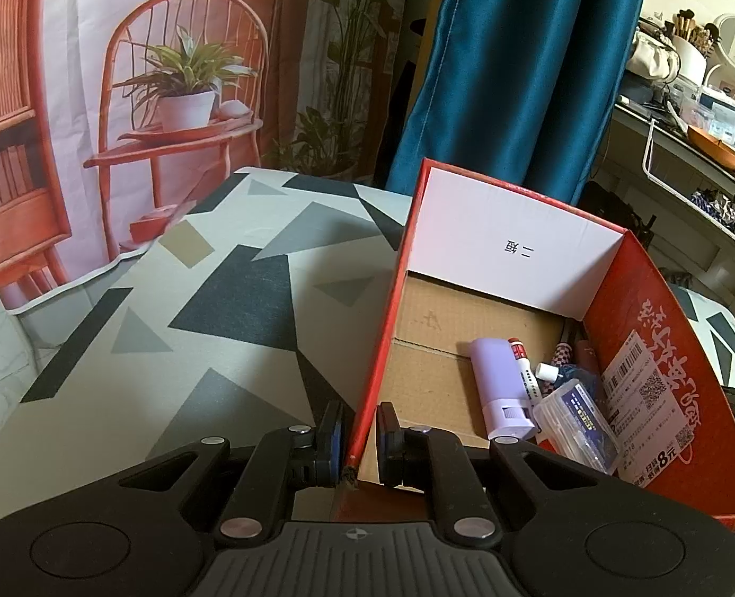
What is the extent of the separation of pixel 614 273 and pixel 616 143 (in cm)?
119.9

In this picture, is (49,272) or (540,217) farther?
(49,272)

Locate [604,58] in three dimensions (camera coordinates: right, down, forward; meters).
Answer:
(0.357, -0.369, 0.444)

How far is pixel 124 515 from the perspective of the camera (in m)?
0.055

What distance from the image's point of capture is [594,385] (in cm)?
28.2

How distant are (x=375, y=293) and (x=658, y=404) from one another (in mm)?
260

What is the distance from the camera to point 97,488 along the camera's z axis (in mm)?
60

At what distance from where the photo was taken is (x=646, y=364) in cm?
23.9

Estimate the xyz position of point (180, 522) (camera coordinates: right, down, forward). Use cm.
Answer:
(-3.3, 3.9, 5.6)

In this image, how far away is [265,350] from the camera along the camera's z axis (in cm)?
29.2

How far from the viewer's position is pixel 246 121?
3.031 ft

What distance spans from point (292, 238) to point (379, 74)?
93.6cm

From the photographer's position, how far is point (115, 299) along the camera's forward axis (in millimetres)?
306

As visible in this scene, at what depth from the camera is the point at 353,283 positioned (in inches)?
14.86

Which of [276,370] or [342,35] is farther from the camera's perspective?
[342,35]

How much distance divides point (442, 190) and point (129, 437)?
29.9cm

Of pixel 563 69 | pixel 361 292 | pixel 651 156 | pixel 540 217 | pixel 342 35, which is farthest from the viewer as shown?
pixel 342 35

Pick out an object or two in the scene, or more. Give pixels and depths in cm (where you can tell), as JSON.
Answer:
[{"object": "marker", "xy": [523, 371]}, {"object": "teal curtain", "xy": [514, 77], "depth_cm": 43.8}, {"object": "purple case", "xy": [498, 384], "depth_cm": 25.2}, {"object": "clear plastic case", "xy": [577, 426]}, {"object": "red strawberry-print box", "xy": [667, 363], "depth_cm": 21.4}, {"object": "printed backdrop", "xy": [153, 92], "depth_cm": 68.5}]
